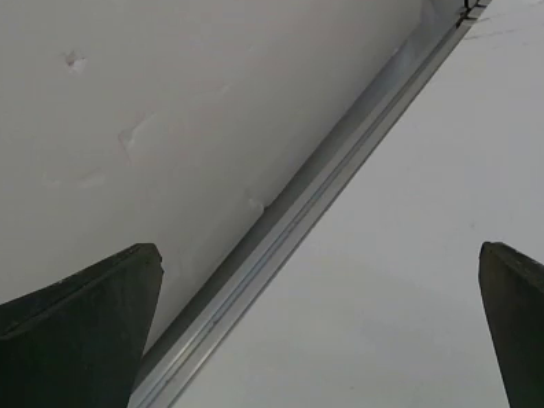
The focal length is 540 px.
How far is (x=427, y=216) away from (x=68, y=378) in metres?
0.302

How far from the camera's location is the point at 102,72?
32.0 cm

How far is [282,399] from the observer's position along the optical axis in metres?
0.306

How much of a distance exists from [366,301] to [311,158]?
8.72 inches

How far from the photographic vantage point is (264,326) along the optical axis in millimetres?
343

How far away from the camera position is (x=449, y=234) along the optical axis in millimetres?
354

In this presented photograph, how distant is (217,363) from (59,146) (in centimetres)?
15.6

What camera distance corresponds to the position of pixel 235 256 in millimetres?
462

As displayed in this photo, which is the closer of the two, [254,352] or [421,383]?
[421,383]

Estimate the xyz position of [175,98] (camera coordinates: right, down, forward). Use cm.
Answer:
(-6.4, -7.1, 37.0)

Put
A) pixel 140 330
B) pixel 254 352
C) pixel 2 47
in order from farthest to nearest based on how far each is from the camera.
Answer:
pixel 254 352 > pixel 2 47 > pixel 140 330

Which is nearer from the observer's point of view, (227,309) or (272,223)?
(227,309)

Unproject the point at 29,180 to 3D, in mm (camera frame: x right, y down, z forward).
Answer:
(-130, -13, 306)

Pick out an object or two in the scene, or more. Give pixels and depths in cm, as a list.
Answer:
- side wall (99, 65): 31.8 cm

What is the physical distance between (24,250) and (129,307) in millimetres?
207

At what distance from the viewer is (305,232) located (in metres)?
0.392

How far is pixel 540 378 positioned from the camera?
0.101 meters

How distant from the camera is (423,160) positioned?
0.409 metres
